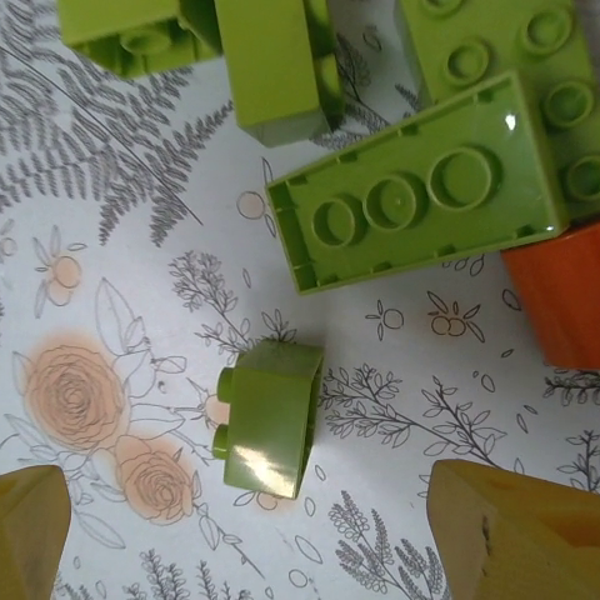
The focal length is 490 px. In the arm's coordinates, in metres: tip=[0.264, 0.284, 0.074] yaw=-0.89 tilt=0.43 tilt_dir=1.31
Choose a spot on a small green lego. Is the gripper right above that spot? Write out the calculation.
Small green lego: pixel (270, 413)
Where the gripper would land: (275, 436)
Error right in the image: about -0.001 m
Error up in the image: about 0.006 m
Image right, in the arm's axes = (cos(yaw), sin(yaw)) = (cos(-0.89), sin(-0.89)) = (0.629, -0.777)
Image up, in the arm's axes = (-sin(yaw), cos(yaw)) = (0.777, 0.629)
Move = error right * image right + error up * image up = -0.001 * (0.629, -0.777) + 0.006 * (0.777, 0.629) = (0.004, 0.005) m
New position = tip + move = (0.264, 0.284) + (0.004, 0.005) = (0.268, 0.289) m
Length of the move = sqrt(0.004^2 + 0.005^2) = 0.006 m
Lined up (within 0.02 m)? 0.006 < 0.02, so yes
